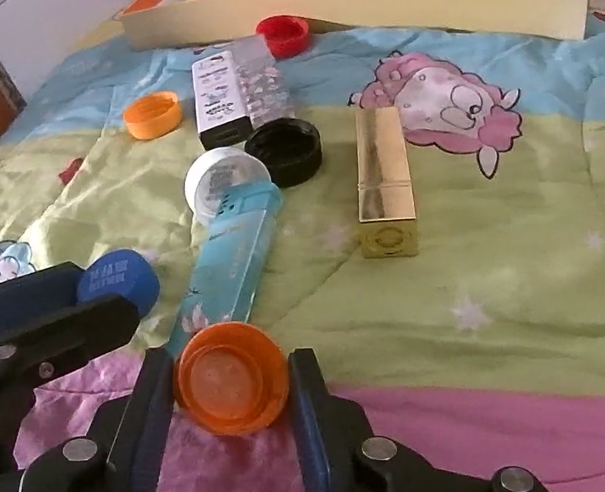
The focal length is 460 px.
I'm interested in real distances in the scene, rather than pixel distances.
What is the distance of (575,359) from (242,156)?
0.127 metres

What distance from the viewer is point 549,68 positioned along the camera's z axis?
0.646 feet

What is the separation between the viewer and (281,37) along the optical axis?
25.1cm

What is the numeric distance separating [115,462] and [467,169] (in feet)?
0.497

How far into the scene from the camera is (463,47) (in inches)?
8.48

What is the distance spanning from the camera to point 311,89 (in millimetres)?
216

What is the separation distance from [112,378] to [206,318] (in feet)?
0.135

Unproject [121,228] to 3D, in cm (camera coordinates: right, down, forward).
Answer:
(-7.6, -0.7, 18.2)

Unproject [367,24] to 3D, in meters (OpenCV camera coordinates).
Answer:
(0.041, -0.127, 0.241)

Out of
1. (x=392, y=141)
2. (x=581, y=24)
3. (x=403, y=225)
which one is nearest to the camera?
(x=403, y=225)

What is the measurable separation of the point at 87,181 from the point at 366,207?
14.3 cm

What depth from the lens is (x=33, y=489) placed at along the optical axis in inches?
2.17

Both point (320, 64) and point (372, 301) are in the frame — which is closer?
point (372, 301)

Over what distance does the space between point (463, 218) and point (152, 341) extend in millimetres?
114

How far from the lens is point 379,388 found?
0.398ft

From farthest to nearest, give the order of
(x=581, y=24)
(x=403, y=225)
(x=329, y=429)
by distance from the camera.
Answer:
1. (x=581, y=24)
2. (x=403, y=225)
3. (x=329, y=429)

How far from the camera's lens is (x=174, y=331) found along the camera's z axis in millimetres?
137

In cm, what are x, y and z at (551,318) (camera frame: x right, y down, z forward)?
(7.6, 2.2, 12.2)

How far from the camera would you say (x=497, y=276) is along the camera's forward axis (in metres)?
0.135

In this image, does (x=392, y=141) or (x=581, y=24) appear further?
(x=581, y=24)

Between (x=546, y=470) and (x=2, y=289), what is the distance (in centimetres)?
17.9

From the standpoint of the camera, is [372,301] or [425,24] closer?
[372,301]

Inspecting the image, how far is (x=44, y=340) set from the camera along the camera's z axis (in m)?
0.111
